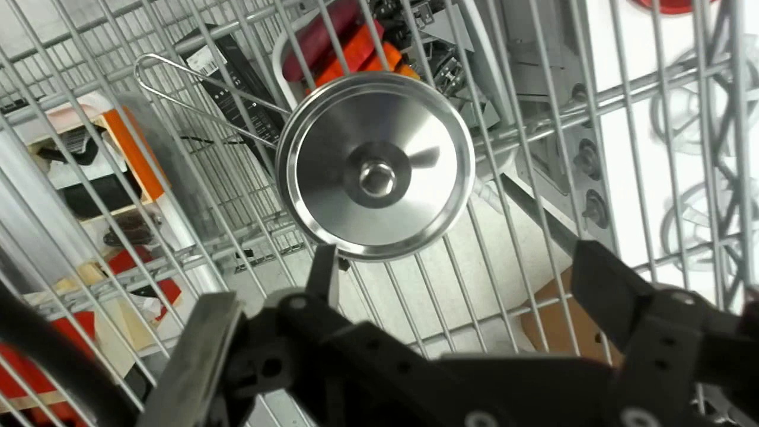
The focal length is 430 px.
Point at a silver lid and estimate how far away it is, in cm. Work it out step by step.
Pixel: (338, 196)
Endpoints: (276, 166), (474, 166)
Span in the image = 474 - 276 = 198 px
Physical span ≈ 10.3 cm
Depth = focal length * physical span / span in the image = 430 * 10.3 / 198 = 22.4 cm
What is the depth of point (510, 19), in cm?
68.9
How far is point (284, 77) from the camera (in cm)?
62.9
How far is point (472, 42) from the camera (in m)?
0.628
